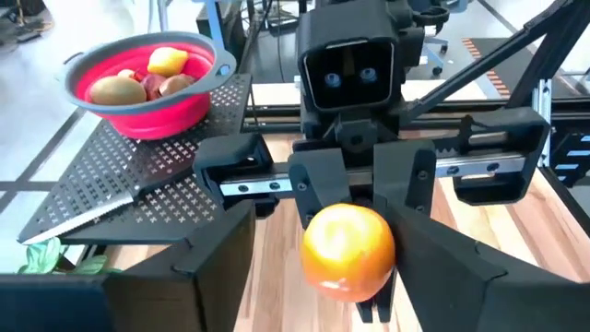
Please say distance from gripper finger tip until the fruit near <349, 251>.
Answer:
~2.2 cm
